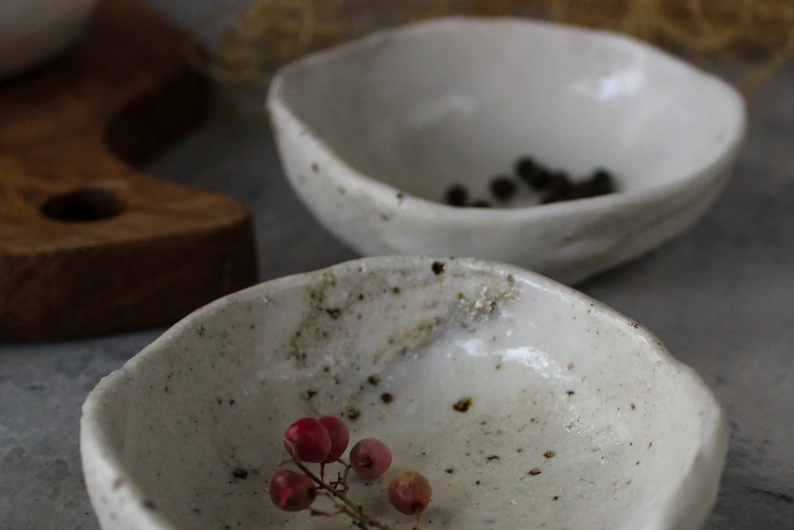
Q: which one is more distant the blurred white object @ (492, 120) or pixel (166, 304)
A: The blurred white object @ (492, 120)
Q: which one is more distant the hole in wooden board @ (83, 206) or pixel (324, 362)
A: The hole in wooden board @ (83, 206)
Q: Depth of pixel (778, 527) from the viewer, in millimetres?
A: 210 millimetres
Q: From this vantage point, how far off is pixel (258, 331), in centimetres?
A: 21.3 centimetres
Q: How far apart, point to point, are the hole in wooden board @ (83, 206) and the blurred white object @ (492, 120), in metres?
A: 0.078 metres
